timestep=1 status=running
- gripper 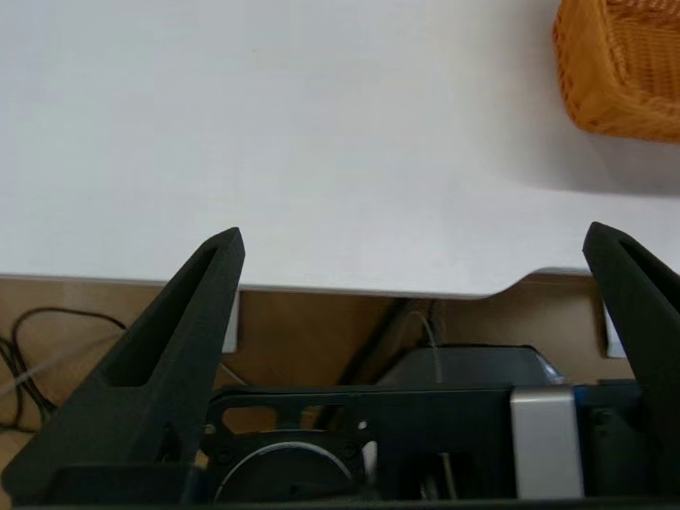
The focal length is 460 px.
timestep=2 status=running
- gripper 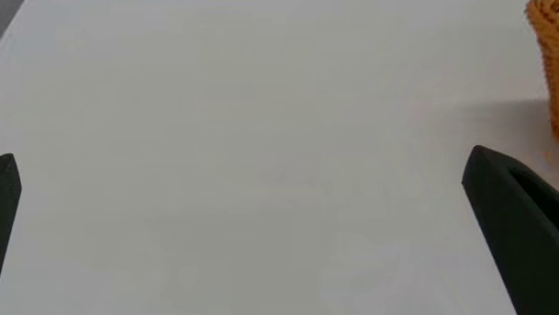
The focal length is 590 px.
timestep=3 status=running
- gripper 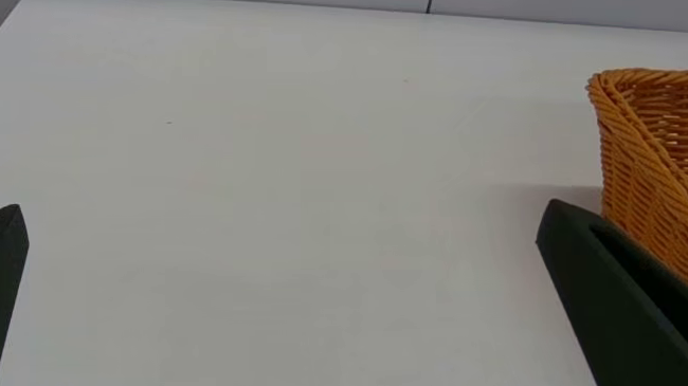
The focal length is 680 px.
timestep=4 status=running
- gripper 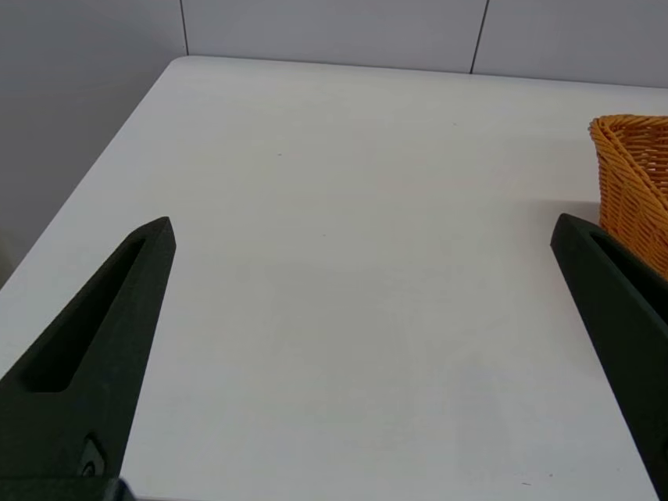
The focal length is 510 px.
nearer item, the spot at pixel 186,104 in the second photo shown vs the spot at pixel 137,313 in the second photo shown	spot at pixel 137,313 in the second photo shown
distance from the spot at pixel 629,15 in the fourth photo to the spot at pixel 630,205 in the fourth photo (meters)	0.426
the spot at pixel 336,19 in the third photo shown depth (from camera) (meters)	0.707
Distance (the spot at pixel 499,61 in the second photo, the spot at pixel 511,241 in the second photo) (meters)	0.477
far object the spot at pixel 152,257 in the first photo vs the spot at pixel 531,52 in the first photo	spot at pixel 531,52 in the first photo
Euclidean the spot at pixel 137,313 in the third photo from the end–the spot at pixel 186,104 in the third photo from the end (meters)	0.214
